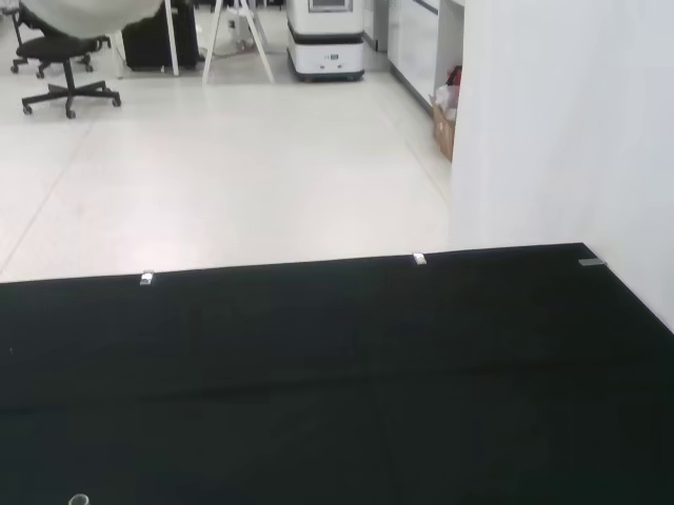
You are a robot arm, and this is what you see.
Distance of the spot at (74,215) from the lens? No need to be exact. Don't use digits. Two hundred eighty-four centimetres
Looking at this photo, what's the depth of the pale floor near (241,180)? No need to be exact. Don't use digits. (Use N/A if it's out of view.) Three hundred twenty-one centimetres
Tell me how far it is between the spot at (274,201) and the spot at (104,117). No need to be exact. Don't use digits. One hundred sixty-six centimetres
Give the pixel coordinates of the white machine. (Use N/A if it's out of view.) (323,37)
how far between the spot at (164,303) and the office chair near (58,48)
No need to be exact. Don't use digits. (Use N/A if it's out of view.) Three hundred thirty-three centimetres
